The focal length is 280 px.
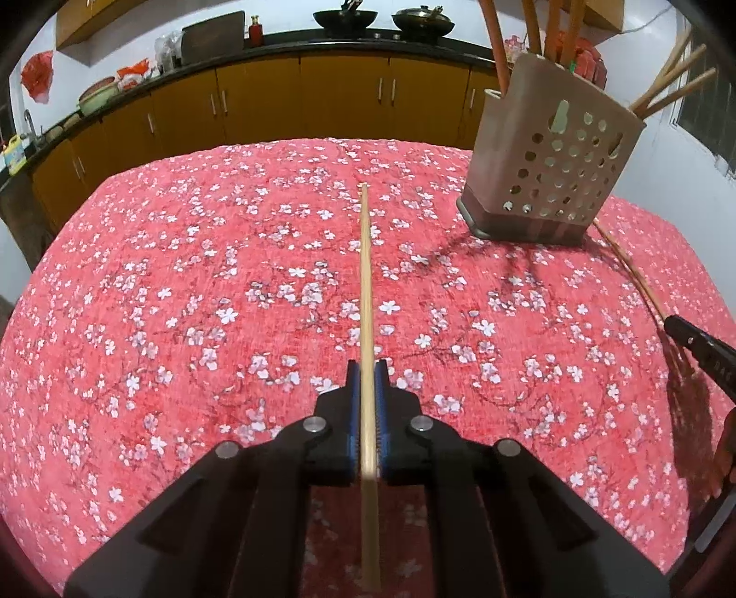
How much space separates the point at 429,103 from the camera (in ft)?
3.429

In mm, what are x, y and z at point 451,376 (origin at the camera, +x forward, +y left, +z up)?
(131, -42, -38)

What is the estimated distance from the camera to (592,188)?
6.35 inches

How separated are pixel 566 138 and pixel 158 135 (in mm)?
1594

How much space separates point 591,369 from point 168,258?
0.986 feet

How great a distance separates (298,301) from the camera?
154 millimetres

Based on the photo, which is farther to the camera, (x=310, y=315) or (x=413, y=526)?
(x=310, y=315)

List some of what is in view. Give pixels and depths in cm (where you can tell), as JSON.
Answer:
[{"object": "red flowered tablecloth", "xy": [183, 299], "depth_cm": 14.9}, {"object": "beige perforated utensil holder", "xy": [549, 169], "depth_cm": 15.1}, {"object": "wooden chopstick", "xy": [365, 275]}]

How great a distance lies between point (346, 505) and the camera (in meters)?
0.092

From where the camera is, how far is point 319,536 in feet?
0.271

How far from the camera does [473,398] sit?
0.125m

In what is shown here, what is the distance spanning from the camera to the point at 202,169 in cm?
25.6

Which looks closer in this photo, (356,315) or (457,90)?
(356,315)

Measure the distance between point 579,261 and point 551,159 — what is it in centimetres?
10.2

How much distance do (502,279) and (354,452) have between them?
154 mm

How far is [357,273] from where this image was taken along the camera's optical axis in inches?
6.69

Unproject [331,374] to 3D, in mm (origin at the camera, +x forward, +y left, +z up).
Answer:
(129, 17, -35)

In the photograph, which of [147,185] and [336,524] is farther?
[147,185]
